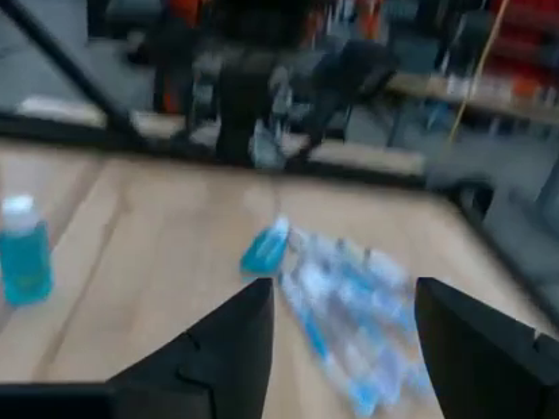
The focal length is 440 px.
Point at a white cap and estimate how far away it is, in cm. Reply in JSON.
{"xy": [19, 204], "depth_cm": 33.4}
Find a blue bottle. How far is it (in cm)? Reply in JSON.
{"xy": [22, 238], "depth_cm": 34.0}
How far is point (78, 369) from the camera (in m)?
0.322
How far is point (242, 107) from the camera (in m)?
0.640
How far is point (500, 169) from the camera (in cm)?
358.2
